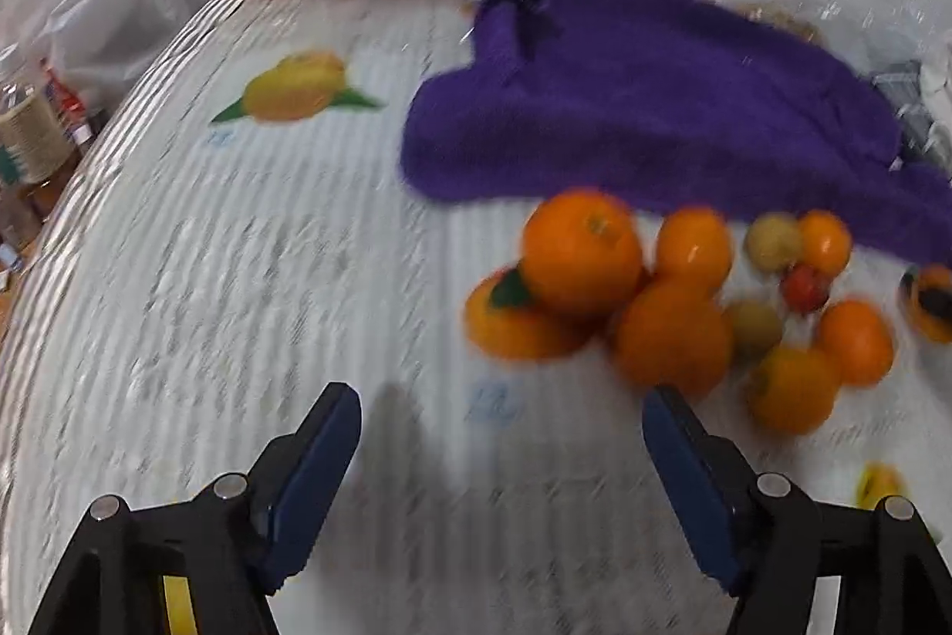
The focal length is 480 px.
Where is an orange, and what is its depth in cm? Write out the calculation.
Position in the image: (581, 265)
Edge pixels: (576, 317), (588, 189)
Size in the image = √((588 - 576)² + (317 - 189)²) = 129 px
Physical size ≈ 4.2 cm
Depth = focal length × physical size / size in the image = 480 × 4.2 / 129 = 15.6 cm
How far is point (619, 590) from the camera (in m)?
0.109
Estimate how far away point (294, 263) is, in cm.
15.6
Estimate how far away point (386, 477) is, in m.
0.120
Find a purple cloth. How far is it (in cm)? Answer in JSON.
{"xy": [649, 95], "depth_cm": 25.3}
